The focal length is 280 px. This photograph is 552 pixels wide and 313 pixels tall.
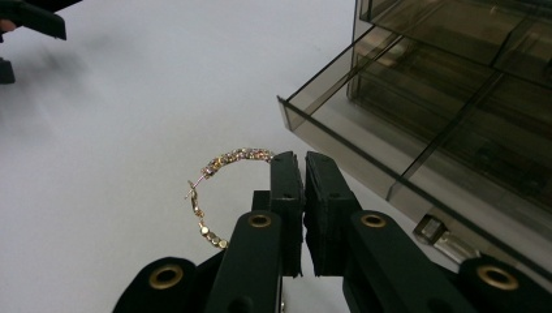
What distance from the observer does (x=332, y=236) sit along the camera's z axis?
7.5 centimetres

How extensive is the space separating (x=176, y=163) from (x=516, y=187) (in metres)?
0.229

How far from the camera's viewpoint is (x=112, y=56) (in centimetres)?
33.5

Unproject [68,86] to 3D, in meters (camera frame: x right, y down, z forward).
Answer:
(-0.229, -0.077, 0.311)

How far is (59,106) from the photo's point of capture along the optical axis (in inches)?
11.49

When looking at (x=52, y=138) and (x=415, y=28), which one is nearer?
(x=415, y=28)

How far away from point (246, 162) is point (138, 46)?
0.766ft

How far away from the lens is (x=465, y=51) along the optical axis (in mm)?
141

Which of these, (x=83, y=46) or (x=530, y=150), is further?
(x=83, y=46)

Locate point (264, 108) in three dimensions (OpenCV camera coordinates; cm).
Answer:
(-0.9, -4.1, 24.6)

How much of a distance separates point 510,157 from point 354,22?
12.0 centimetres

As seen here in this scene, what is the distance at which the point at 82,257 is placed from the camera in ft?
0.617

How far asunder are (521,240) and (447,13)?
0.130 m

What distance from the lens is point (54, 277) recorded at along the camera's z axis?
183 millimetres

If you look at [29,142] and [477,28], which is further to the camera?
[29,142]

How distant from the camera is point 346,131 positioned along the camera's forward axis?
219 millimetres

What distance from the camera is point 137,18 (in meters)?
0.382
